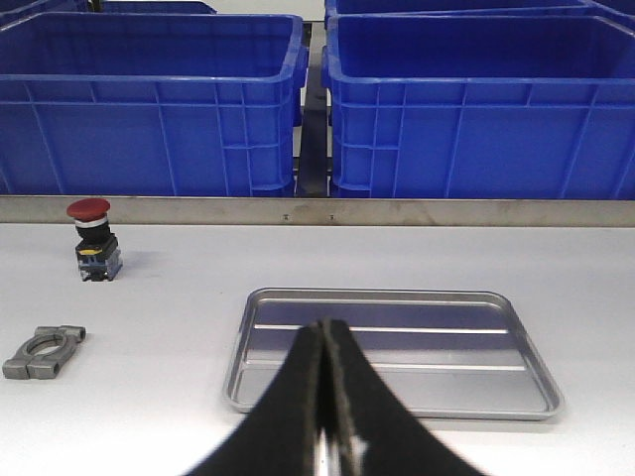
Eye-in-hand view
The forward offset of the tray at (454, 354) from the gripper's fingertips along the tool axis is 234 mm.
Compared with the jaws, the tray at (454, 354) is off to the right.
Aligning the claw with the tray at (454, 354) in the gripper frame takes 107 mm to the right and 162 mm down.
